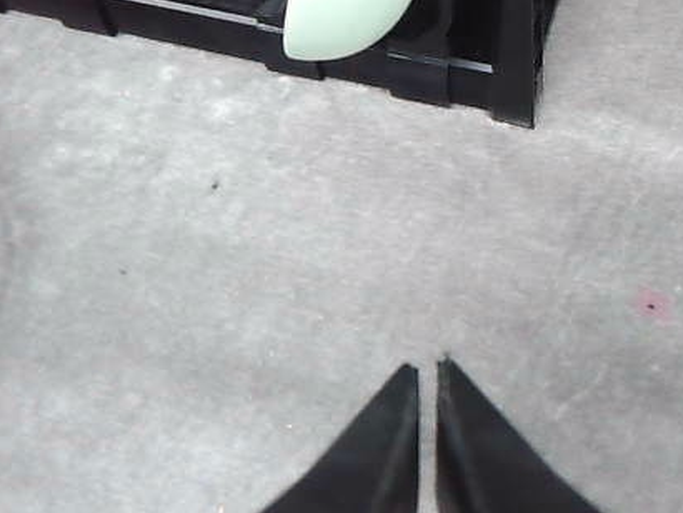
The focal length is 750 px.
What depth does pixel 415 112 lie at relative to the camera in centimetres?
27.4

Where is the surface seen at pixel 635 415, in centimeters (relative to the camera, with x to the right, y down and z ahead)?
(8.8, 4.8, 22.1)

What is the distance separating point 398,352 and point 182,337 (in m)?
0.074

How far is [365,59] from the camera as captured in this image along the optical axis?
26.9 centimetres

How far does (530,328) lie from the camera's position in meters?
0.237

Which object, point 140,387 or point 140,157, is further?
point 140,157

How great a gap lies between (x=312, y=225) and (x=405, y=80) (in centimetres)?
6.2

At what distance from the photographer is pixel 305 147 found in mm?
279

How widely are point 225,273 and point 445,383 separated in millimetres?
161

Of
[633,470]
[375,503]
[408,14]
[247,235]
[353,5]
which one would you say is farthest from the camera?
[247,235]

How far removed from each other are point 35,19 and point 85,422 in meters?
0.175

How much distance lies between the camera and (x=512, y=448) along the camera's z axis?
0.094 metres

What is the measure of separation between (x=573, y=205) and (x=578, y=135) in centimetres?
2.7

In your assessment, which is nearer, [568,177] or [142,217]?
[568,177]

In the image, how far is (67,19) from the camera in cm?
32.0

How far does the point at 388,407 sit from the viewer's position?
108 mm

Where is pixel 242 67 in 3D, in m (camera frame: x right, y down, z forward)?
(-0.039, -0.074, 0.298)

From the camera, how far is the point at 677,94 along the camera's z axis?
253 millimetres

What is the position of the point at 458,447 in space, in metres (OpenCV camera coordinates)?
(0.015, 0.024, 0.096)

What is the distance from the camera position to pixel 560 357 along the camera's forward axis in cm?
23.2

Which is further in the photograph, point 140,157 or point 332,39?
point 140,157

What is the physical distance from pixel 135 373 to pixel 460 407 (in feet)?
0.582

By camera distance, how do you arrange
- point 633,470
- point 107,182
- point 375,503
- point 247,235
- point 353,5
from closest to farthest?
point 375,503 < point 353,5 < point 633,470 < point 247,235 < point 107,182
